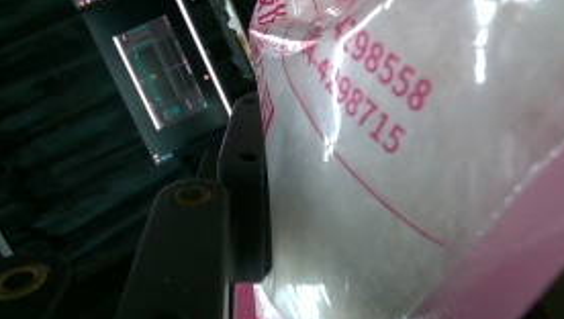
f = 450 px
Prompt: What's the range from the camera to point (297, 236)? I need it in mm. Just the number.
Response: 87

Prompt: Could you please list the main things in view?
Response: Clear plastic package, black gripper parts, lit screen

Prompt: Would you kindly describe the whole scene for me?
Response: A shiny, clear plastic package with pink printing fills the right side of the view, close to the camera. Black gripper parts with brass-coloured fittings are on the left and near the middle. Behind them is a dark, ridged background with a lit screen near the top.

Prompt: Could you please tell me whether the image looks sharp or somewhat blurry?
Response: Somewhat blurry, with bright glare

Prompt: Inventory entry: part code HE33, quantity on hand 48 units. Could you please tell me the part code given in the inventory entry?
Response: HE33

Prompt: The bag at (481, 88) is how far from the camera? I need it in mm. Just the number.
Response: 58

